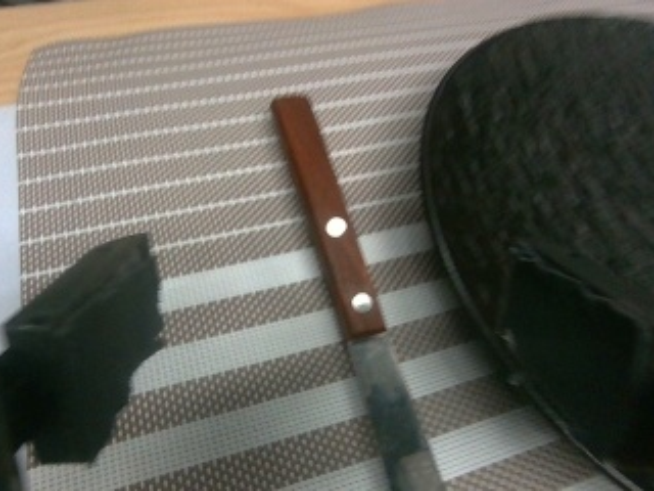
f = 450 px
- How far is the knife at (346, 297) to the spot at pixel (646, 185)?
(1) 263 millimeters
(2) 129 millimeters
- (2) 129 millimeters
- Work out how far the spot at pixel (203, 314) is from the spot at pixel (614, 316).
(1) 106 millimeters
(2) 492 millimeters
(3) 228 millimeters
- (1) 106 millimeters
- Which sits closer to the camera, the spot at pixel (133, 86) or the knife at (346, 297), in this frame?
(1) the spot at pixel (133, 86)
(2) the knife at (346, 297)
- (2) the knife at (346, 297)
